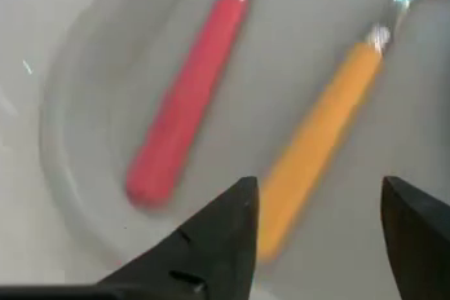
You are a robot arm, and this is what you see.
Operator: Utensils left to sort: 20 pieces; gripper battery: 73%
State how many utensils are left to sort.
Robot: 20 pieces
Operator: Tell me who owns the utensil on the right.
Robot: I can't tell who owns it from the photo.
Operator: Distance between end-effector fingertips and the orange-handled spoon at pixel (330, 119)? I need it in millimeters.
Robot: 57
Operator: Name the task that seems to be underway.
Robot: Probably picking up a utensil
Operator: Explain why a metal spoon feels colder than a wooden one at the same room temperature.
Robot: Metal conducts heat away from your hand faster than wood does.
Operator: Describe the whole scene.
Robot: Two long-handled items, one pinkish red and one orange, lie at a slant on a pale grey, rounded surface that looks like a plate or shallow dish. The orange one has a shiny metal part at its top end. Black gripper fingers reach in from the bottom and right, and the image is rather blurry.
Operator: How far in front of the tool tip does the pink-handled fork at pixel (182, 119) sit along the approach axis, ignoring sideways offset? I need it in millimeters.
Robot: 64
